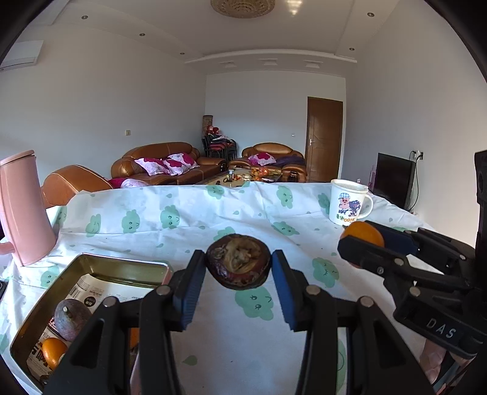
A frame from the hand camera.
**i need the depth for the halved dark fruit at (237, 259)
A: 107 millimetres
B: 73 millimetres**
A

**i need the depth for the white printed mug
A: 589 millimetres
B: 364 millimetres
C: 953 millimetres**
B

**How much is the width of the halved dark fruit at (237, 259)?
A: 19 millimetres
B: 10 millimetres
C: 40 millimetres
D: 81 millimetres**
C

